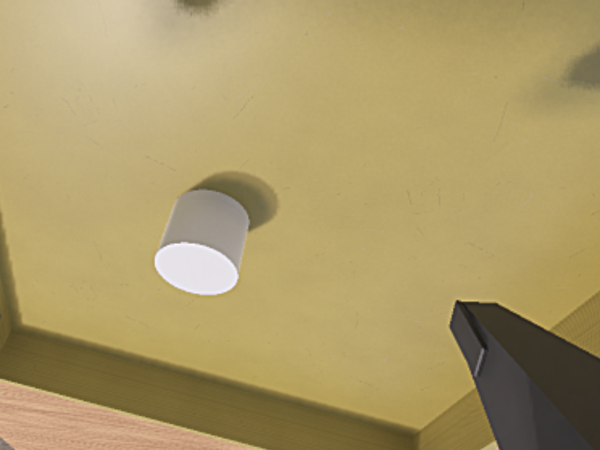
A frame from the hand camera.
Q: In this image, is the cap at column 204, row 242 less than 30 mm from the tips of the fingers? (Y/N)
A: N.
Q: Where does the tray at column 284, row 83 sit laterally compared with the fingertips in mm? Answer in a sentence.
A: I need to move sideways to line up with the tray at column 284, row 83, and the move is 16 mm to the right.
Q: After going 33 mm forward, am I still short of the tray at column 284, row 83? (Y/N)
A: Y.
